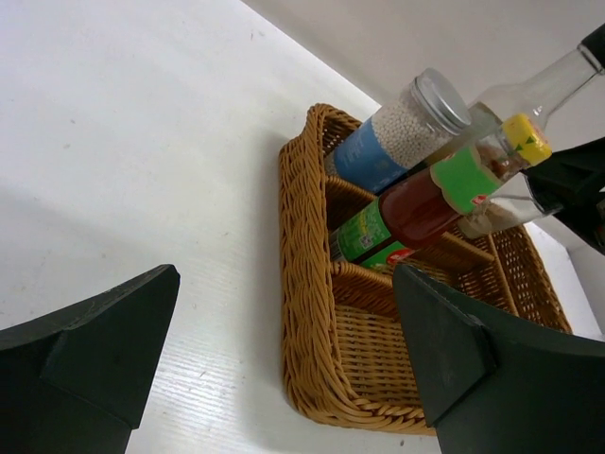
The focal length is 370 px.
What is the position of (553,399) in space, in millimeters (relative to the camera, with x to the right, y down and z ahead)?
(41, 26, 58)

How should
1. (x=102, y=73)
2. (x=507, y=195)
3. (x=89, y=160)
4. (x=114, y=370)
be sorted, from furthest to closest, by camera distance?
(x=507, y=195) → (x=102, y=73) → (x=89, y=160) → (x=114, y=370)

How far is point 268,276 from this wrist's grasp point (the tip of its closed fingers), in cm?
16.0

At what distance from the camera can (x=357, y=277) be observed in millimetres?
276

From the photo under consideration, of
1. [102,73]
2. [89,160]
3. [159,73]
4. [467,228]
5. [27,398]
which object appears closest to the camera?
[27,398]

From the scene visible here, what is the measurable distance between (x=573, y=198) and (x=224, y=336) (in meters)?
0.309

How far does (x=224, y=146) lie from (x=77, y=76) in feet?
0.426

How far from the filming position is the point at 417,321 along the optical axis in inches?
4.76

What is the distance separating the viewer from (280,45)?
507 mm

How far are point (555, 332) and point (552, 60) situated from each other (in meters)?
0.629

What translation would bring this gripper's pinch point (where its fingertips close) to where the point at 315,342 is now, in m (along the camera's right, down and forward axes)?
(0.017, 0.053, 0.081)

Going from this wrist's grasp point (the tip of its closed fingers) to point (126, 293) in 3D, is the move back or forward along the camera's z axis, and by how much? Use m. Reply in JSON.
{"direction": "back", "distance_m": 0.041}

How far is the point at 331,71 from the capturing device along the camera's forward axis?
56.1cm

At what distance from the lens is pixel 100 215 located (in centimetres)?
25.0

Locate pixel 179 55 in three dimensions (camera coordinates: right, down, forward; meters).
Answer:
(-0.119, -0.181, 0.375)

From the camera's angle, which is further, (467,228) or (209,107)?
(467,228)

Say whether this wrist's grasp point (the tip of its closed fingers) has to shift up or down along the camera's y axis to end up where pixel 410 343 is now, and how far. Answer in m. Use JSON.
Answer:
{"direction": "down", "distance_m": 0.023}

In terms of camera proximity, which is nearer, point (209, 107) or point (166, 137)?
point (166, 137)

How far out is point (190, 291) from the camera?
0.854ft

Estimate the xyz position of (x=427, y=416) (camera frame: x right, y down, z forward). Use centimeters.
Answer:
(4.1, 5.7, 11.3)

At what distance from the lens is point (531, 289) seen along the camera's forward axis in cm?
49.5

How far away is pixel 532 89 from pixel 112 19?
378mm

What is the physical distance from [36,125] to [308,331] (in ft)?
0.775

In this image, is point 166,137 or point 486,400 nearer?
point 486,400

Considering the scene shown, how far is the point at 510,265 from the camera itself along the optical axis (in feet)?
1.729

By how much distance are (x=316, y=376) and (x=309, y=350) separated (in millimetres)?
17

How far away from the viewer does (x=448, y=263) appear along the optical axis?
43.6cm
